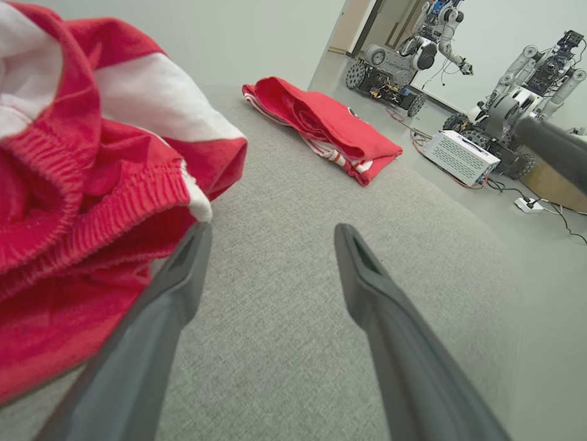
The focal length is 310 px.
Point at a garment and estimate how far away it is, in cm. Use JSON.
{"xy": [339, 136], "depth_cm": 34.5}
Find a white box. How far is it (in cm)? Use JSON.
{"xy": [454, 153], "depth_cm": 169.8}
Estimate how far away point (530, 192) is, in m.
2.05
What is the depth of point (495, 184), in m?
1.92
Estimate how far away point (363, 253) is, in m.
0.09
